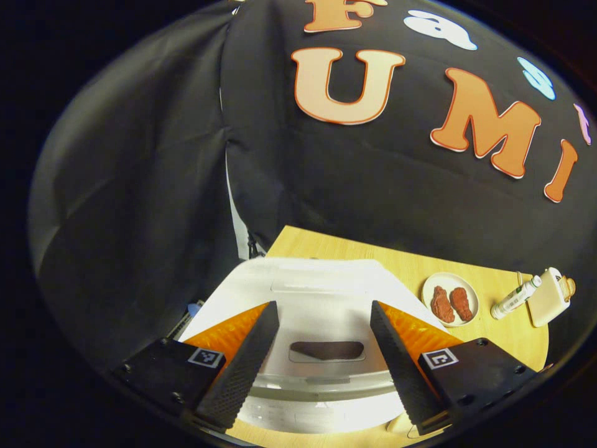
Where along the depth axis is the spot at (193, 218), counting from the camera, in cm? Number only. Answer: 66.6
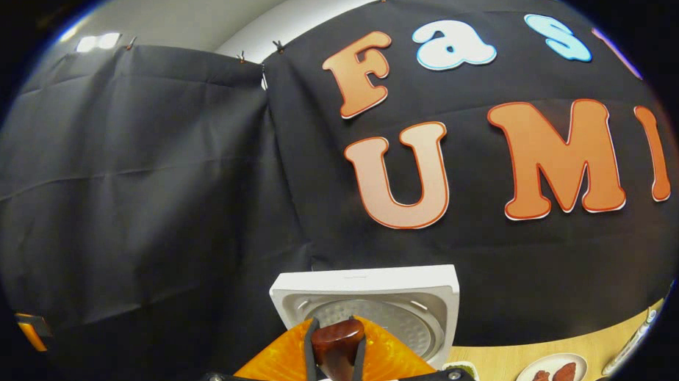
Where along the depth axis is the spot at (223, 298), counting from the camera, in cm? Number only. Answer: 58.7
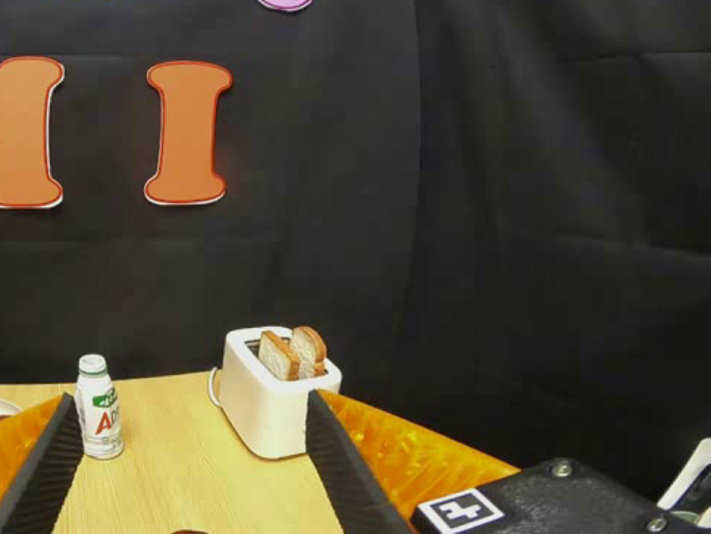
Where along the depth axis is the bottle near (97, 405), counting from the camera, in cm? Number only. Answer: 52.9
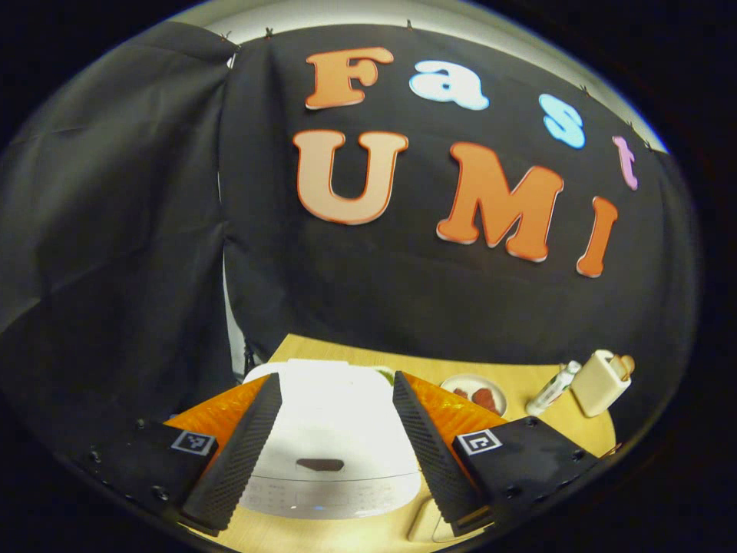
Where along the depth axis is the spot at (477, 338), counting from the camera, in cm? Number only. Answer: 74.0
